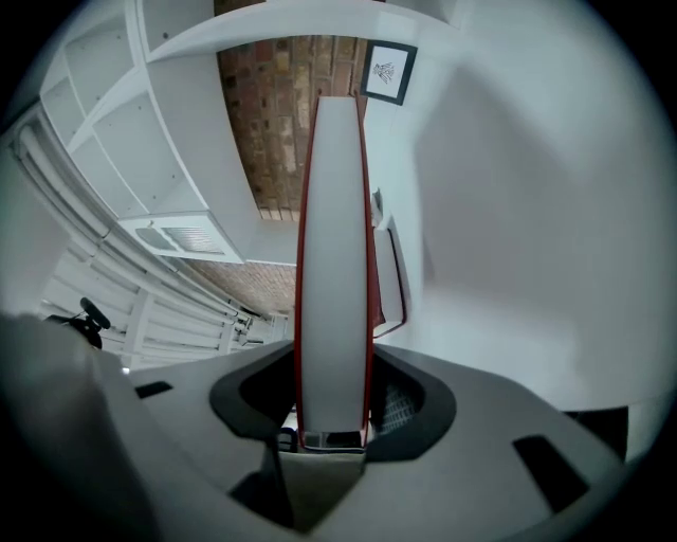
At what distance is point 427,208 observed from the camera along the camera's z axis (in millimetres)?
215

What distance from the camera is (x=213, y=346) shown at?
2392 millimetres

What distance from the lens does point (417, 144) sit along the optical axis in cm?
23.5

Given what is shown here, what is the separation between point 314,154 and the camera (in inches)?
4.00

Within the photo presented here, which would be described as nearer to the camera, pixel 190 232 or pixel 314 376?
pixel 314 376

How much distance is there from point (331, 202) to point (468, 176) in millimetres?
161

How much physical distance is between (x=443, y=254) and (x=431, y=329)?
9.9cm

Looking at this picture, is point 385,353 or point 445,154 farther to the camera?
point 445,154

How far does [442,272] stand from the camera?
176mm

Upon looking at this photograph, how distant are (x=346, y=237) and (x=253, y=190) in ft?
2.585

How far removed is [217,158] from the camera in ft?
1.196

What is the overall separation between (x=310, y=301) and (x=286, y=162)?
0.669m

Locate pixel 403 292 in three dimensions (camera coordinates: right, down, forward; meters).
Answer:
(0.124, 0.049, 0.277)

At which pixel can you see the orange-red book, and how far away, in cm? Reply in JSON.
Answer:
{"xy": [332, 254], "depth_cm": 9.2}

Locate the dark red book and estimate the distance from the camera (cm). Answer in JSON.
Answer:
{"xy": [396, 278], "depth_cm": 29.1}

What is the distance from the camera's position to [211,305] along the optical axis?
1929 mm

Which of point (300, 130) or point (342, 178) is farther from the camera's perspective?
point (300, 130)

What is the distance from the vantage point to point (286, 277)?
1.585 m

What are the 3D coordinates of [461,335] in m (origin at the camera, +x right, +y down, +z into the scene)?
(0.130, 0.071, 0.132)
